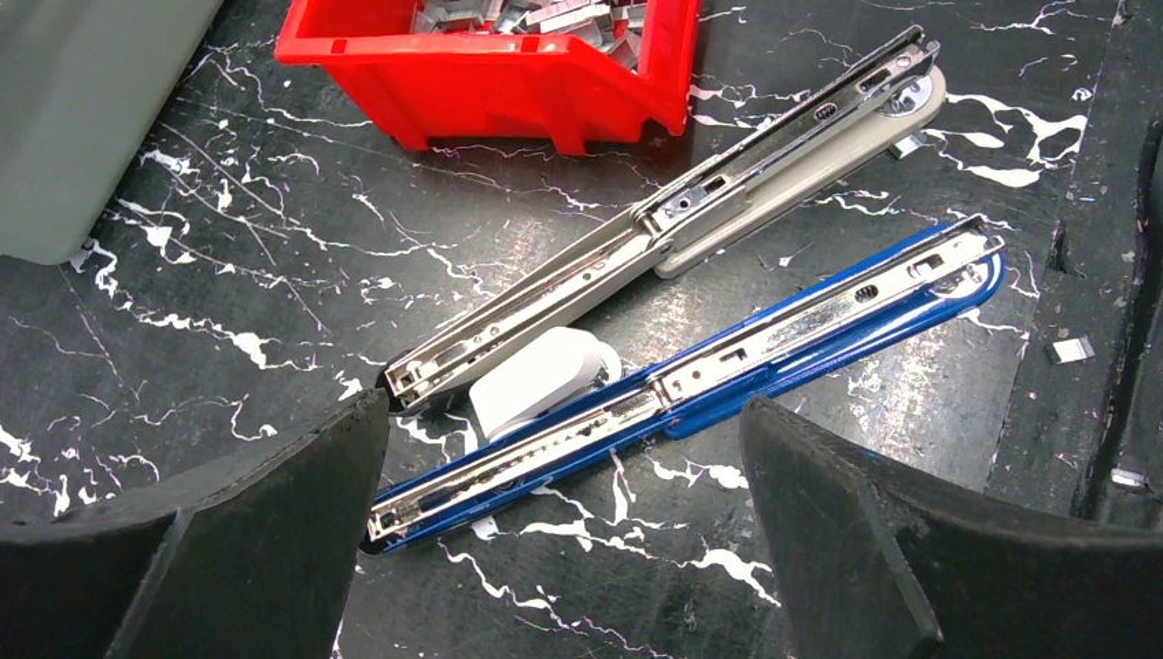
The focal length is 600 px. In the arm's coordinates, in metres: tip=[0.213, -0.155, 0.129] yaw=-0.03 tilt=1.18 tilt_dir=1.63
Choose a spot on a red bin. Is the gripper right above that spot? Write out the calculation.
Red bin: pixel (438, 85)
Going straight down, the gripper lands at: (618, 446)
Error right in the picture ≈ -0.075 m
Error up in the picture ≈ 0.162 m
Picture right, in the arm's axes = (cos(yaw), sin(yaw)) = (cos(-0.03), sin(-0.03)) = (1.000, -0.030)
Picture up, in the arm's axes = (-sin(yaw), cos(yaw)) = (0.030, 1.000)
Move = error right × picture right + error up × picture up = -0.075 × (1.000, -0.030) + 0.162 × (0.030, 1.000) = (-0.070, 0.164) m
Target = tip + move = (0.213, -0.155) + (-0.070, 0.164) = (0.143, 0.009) m
Length of the move = √((-0.070)² + 0.164²) = 0.178 m
Lined up (within 0.02 m)? 0.178 ≥ 0.02, so no
